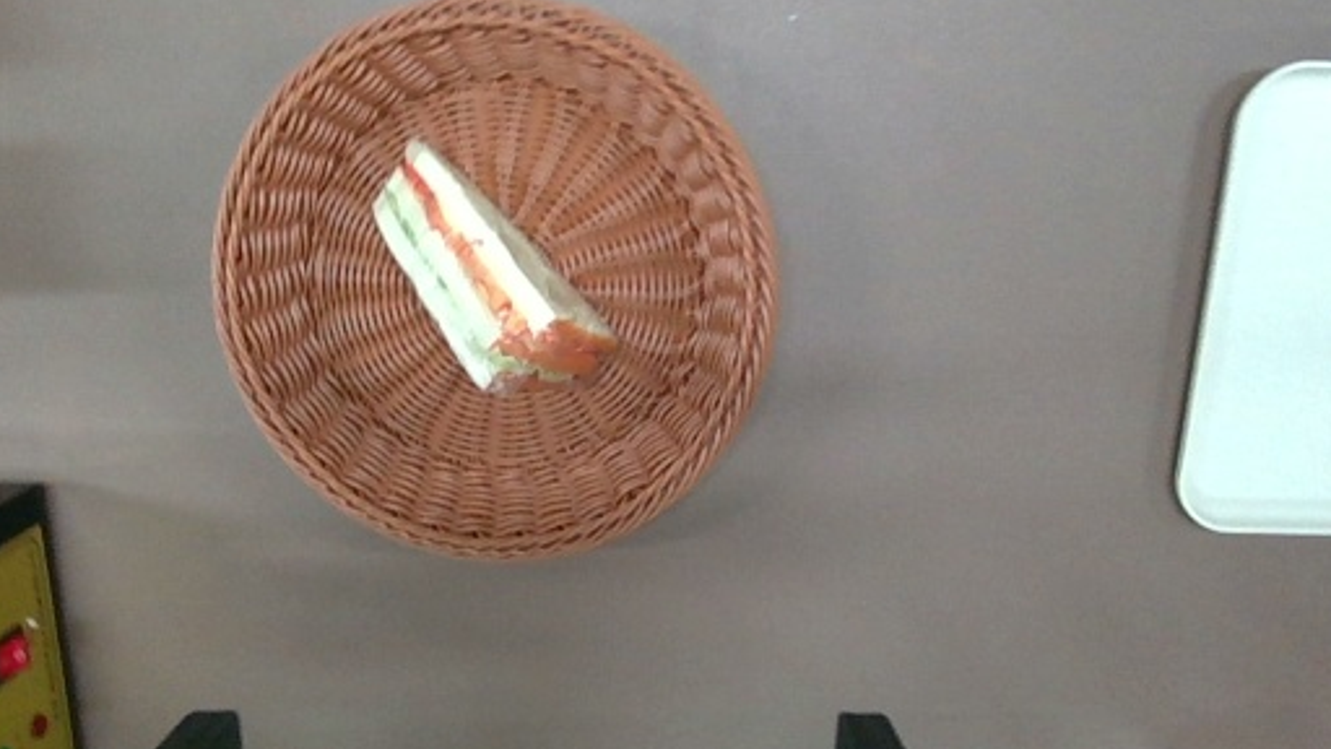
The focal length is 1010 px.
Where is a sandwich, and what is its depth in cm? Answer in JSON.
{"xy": [484, 269], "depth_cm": 47.2}
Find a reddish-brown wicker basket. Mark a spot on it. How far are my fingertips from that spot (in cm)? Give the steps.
Where the fingertips would meet: at (548, 729), depth ≈ 16.3 cm
Reddish-brown wicker basket: at (305, 396), depth ≈ 56.0 cm
Ahead = object depth - fingertip depth = 56.0 - 16.3 = 39.7 cm
Right of the fingertips ≈ -16.5 cm
Down from the fingertips ≈ -5.8 cm
Distance = √(ahead² + right² + down²) = √(39.7² + (-16.5)² + (-5.8)²) = 43.4 cm
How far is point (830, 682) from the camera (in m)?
0.63
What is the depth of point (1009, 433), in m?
0.59
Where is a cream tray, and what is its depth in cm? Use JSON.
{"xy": [1329, 300], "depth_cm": 56.6}
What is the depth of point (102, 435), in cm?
59.9
